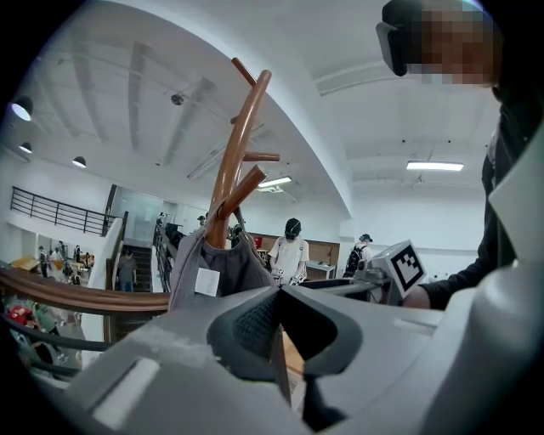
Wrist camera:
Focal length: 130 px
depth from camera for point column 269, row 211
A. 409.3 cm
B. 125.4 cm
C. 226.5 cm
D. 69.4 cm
A

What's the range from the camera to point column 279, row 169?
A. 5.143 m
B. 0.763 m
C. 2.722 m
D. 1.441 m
C

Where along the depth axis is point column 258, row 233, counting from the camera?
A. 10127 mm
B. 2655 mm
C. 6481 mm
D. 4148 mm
D

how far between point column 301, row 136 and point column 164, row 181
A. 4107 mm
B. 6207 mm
A

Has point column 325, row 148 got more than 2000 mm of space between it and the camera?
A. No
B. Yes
A

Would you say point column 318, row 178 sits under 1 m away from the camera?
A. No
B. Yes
A

